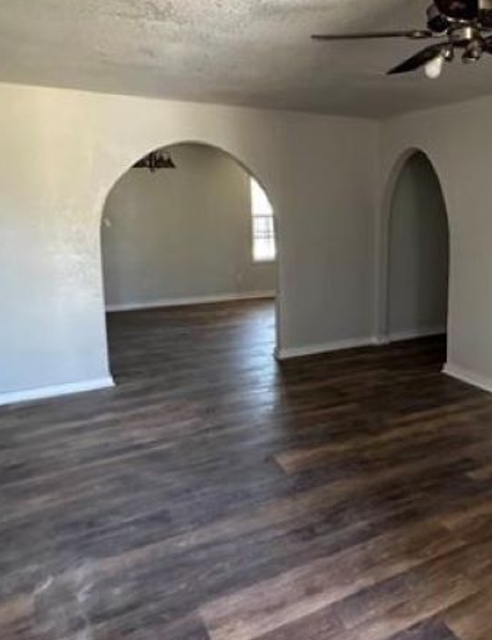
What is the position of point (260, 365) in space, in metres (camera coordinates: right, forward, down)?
(0.18, 5.25, 0.42)

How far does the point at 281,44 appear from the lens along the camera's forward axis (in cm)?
277

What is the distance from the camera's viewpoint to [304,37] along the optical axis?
2.62m

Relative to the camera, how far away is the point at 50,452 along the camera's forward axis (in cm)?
372

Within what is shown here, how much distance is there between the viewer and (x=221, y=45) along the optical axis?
2.85 m

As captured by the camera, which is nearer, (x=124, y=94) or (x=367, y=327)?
(x=124, y=94)

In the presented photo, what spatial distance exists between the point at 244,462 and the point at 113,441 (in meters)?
0.98

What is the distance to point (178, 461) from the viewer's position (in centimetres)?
347

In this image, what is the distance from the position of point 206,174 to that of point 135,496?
19.4 ft

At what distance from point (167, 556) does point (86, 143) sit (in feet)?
10.5

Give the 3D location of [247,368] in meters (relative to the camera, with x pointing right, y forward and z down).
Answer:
(0.05, 5.18, 0.44)

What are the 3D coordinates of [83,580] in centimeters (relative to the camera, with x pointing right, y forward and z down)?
(-66, 252, 110)

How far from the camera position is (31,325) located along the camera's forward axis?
459 cm

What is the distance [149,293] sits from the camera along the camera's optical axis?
8.21 meters

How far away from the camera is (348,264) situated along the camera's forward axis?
17.9 feet

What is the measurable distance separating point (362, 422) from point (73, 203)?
2.88 meters

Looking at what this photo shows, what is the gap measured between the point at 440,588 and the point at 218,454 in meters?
1.66

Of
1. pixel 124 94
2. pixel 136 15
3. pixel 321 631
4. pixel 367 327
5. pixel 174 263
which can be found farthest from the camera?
pixel 174 263

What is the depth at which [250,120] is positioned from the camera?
4.76 meters

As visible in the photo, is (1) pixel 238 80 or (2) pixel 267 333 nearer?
(1) pixel 238 80

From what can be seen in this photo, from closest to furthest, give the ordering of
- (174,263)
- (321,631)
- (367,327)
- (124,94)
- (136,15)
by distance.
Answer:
(321,631) → (136,15) → (124,94) → (367,327) → (174,263)

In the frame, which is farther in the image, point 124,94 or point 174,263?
point 174,263

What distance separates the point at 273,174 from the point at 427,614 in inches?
152
